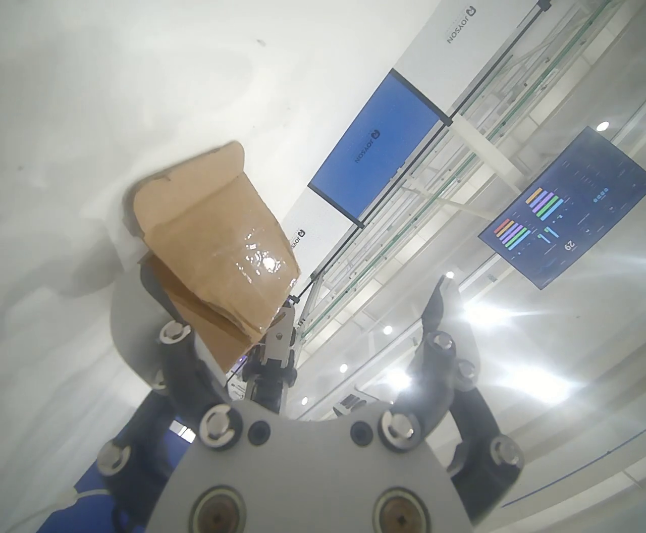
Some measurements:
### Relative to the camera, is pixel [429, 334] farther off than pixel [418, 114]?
No

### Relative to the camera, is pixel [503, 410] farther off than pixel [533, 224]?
Yes

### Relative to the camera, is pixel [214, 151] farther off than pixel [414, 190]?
No

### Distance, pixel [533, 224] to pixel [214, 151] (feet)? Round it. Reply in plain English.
Around 13 ft.

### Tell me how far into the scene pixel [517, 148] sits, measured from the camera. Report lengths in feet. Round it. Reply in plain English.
Approximately 11 ft.

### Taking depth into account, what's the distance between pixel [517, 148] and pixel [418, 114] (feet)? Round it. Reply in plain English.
Roughly 7 ft in a straight line.

